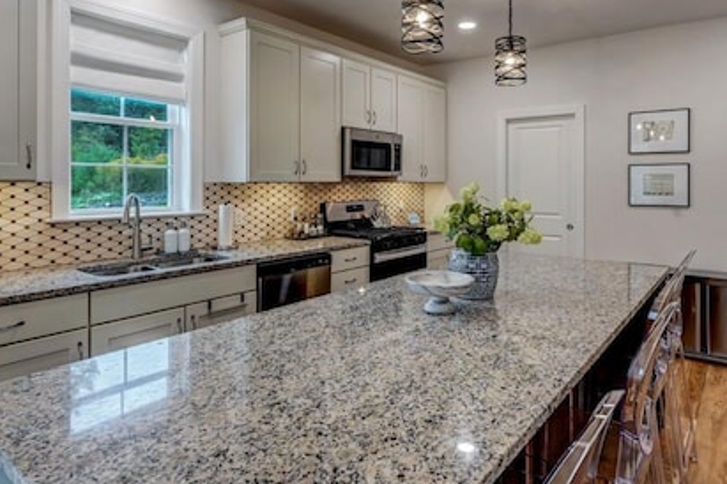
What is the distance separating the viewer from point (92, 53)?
2.96 metres

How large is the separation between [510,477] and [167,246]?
2582 millimetres

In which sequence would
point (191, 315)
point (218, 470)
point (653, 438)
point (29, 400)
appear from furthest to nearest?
point (191, 315), point (653, 438), point (29, 400), point (218, 470)

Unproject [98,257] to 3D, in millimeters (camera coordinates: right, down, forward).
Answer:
(-1540, 71, 3053)

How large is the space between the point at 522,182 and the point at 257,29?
2931mm

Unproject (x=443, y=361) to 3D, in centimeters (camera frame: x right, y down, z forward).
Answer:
(22, 31, 134)

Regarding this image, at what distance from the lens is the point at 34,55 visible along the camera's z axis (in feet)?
7.99

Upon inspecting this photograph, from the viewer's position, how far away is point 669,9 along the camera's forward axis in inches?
138

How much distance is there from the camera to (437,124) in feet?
17.1

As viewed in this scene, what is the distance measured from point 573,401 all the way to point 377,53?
160 inches

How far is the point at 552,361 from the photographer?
1.31 metres

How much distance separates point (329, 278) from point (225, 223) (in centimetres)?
83

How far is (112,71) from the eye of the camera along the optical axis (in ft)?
10.1

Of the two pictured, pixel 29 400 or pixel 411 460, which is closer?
pixel 411 460

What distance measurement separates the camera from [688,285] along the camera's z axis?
12.4ft

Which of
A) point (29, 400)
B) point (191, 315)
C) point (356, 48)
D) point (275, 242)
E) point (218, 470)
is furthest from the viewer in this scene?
point (356, 48)

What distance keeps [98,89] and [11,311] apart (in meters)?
1.45

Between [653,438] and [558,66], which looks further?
[558,66]

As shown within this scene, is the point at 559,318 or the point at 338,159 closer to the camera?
the point at 559,318

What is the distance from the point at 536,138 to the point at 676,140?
1243mm

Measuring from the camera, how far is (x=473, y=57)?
199 inches

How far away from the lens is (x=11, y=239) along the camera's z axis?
8.92 ft

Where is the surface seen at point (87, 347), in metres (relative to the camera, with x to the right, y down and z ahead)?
(-1.27, 0.47, 2.46)
